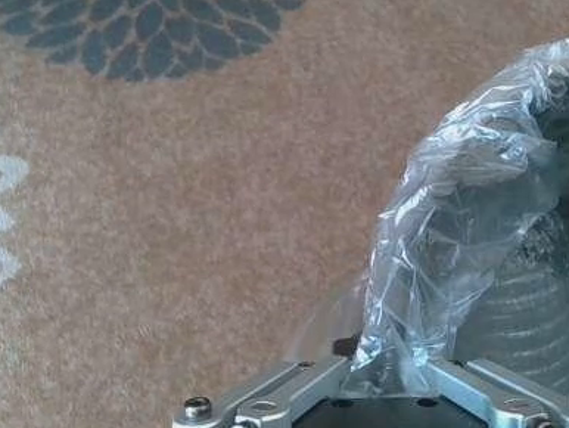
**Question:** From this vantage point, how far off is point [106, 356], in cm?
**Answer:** 48 cm

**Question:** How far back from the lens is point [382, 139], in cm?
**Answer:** 58 cm

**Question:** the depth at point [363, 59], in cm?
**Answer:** 63 cm

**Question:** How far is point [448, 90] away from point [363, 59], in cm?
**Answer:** 10 cm

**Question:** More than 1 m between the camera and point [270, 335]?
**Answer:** Nope

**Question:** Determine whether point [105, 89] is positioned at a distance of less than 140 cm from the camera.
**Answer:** Yep

